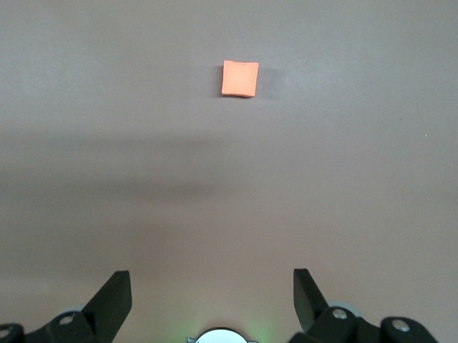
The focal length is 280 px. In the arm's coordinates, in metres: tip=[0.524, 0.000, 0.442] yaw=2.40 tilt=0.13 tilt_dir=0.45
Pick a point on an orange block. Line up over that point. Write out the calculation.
Orange block: pixel (239, 74)
Where the gripper would land: (233, 152)
Gap right in the picture ≈ 0.015 m
Gap up in the picture ≈ 0.154 m
Picture right, in the arm's axes = (cos(yaw), sin(yaw)) = (cos(2.40), sin(2.40)) = (-0.737, 0.675)
Picture up, in the arm's axes = (-sin(yaw), cos(yaw)) = (-0.675, -0.737)
Move = gap right × picture right + gap up × picture up = 0.015 × (-0.737, 0.675) + 0.154 × (-0.675, -0.737) = (-0.115, -0.103) m
New position = tip + move = (0.524, 0.000) + (-0.115, -0.103) = (0.409, -0.103) m
Distance to move = √((-0.115)² + (-0.103)²) = 0.154 m
Lined up already (within 0.02 m)? 0.154 ≥ 0.02, so no
